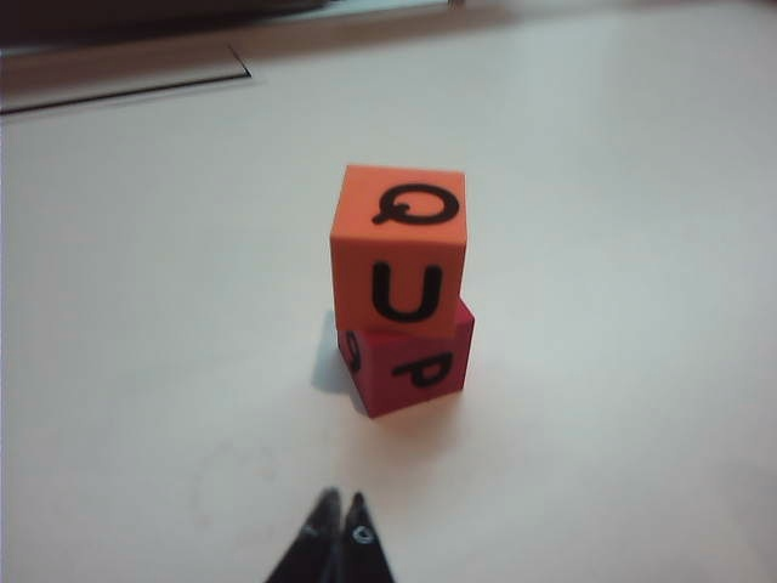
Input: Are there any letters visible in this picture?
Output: Yes, there are.
Input: Lateral shift needed to align the end effector with the stacked blocks @ 401,293 in mm?
Output: Right by 9 mm
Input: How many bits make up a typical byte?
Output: Eight bits
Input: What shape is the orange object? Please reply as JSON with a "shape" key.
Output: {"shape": "cube"}
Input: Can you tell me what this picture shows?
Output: An orange lettered block sits on top of a dark pink lettered block on a pale surface, with dark gripper tips at the bottom edge.
